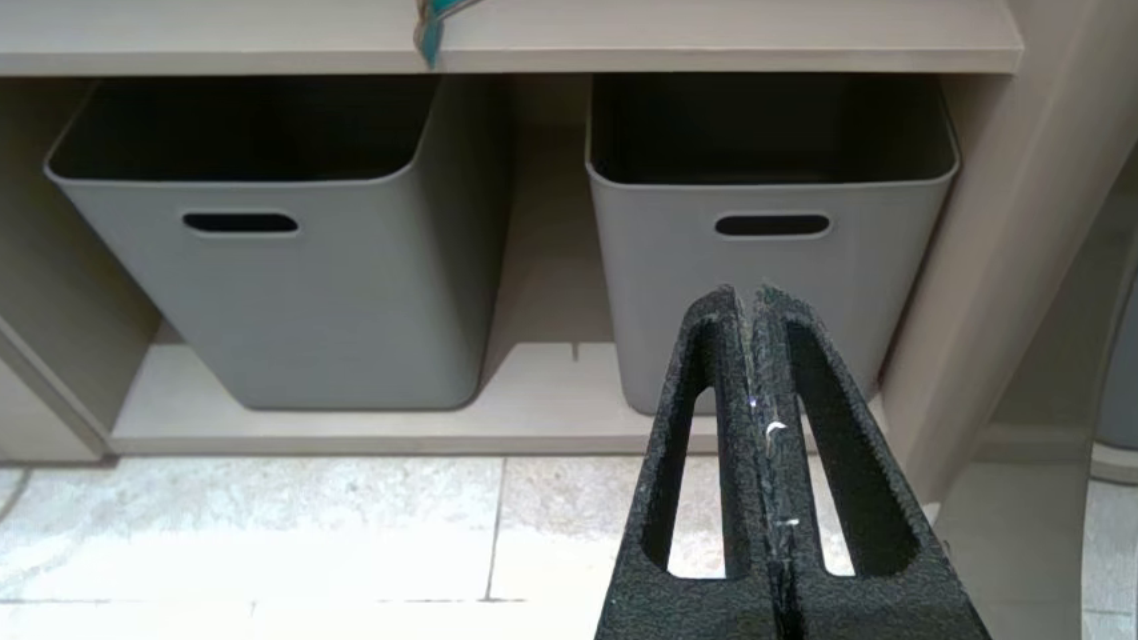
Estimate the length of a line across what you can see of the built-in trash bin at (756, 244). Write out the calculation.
Physical span ≈ 23.4 cm
Endpoints: (601, 244), (925, 244)
Apparent span = 925 − 601 = 324 px
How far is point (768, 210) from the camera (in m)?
0.596
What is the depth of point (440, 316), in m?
0.713
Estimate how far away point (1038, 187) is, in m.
0.501
